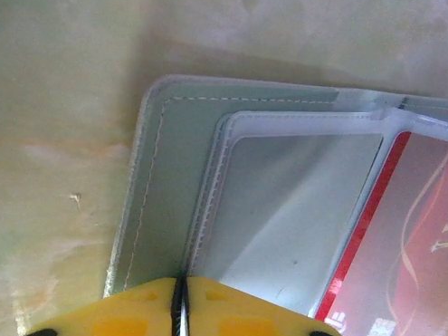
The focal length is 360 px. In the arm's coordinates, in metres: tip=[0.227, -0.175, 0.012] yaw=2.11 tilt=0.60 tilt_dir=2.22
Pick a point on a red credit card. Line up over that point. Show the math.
Red credit card: pixel (422, 244)
Spot straight below the gripper: (181, 272)
Offset right in the picture ~ 0.084 m
Offset up in the picture ~ -0.010 m (as if seen from straight overhead; perspective puts the point's pixel above the landing spot)
Picture right, in the arm's axes = (cos(yaw), sin(yaw)) = (cos(2.11), sin(2.11)) = (-0.513, 0.858)
Picture up, in the arm's axes = (-sin(yaw), cos(yaw)) = (-0.858, -0.513)
Move = offset right * picture right + offset up * picture up = 0.084 * (-0.513, 0.858) + (-0.010) * (-0.858, -0.513) = (-0.035, 0.077) m
Target = tip + move = (0.227, -0.175) + (-0.035, 0.077) = (0.192, -0.098) m
Length of the move = sqrt((-0.035)**2 + 0.077**2) = 0.085 m
Already lined up (within 0.02 m)? 0.085 >= 0.02, so no
